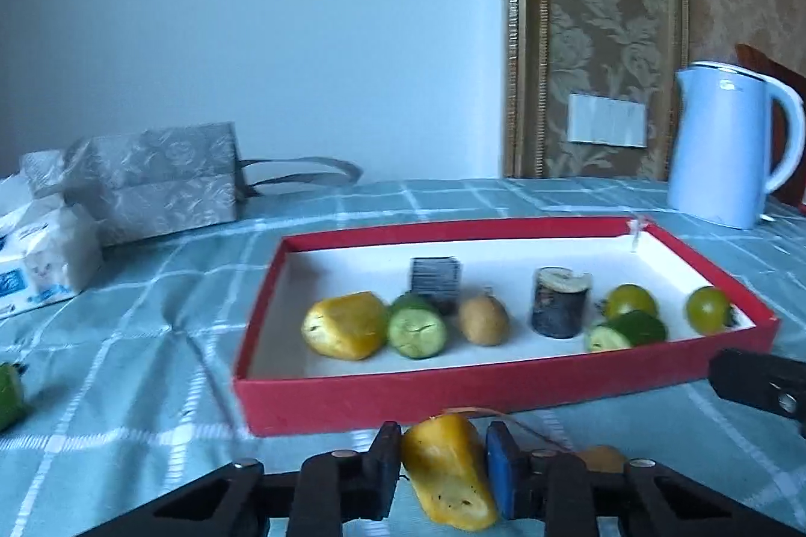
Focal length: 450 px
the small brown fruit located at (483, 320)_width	28 mm
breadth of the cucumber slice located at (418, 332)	31 mm
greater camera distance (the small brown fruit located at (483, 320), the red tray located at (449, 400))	the small brown fruit
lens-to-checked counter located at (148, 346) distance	252 mm
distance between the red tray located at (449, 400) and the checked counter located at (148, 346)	206 mm
